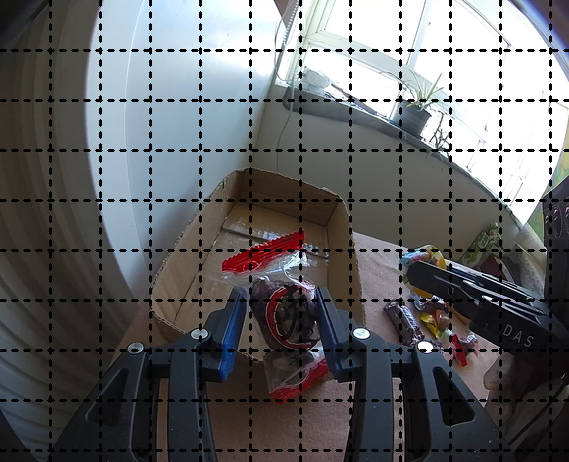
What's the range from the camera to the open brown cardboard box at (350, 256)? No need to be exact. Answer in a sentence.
The open brown cardboard box at (350, 256) sits about 0.23 metres away.
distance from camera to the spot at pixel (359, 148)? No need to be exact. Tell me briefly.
0.65 metres, roughly.
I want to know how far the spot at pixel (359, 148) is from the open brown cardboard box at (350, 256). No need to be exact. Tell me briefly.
About 0.55 metres, straight-line.
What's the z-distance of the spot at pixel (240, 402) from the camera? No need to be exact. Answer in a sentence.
I'd say 0.14 metres.
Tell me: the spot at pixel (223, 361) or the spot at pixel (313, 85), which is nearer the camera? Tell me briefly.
The spot at pixel (223, 361).
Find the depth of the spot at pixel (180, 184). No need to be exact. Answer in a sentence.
Its depth is about 0.23 metres.
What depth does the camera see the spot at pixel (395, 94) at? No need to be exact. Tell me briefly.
Looks like 1.05 metres.
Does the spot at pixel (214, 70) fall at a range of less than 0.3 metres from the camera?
Yes
